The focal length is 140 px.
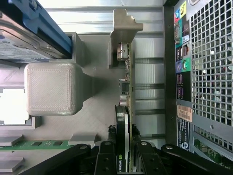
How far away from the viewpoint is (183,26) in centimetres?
18.0

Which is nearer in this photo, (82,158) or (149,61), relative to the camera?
(82,158)

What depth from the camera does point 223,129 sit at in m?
0.12

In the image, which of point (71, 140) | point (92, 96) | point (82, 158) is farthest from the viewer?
point (92, 96)

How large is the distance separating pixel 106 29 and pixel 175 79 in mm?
129

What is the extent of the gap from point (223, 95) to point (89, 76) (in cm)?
15.3

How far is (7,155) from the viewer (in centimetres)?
21.5

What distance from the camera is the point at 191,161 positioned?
85 mm

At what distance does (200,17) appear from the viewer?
14.8 cm

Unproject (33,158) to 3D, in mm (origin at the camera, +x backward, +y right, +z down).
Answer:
(-217, -127, 106)

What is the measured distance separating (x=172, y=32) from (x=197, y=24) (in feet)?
0.17

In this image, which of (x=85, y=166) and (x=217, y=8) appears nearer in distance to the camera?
(x=85, y=166)

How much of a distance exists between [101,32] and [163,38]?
3.68 inches

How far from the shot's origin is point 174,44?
0.20 meters

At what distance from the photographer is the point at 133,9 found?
0.22 meters

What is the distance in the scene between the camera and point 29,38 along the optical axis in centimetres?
10.4

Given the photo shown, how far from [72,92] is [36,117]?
6.44 inches

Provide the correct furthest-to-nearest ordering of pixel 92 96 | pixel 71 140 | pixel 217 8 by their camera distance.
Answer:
pixel 92 96 → pixel 71 140 → pixel 217 8

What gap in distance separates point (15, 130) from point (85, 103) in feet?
0.37

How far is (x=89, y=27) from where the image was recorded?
0.22m

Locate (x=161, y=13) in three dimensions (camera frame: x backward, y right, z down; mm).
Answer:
(-222, 70, -118)

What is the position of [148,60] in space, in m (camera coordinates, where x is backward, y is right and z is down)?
(-0.224, 0.050, -0.044)

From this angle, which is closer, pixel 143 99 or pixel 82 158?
pixel 82 158
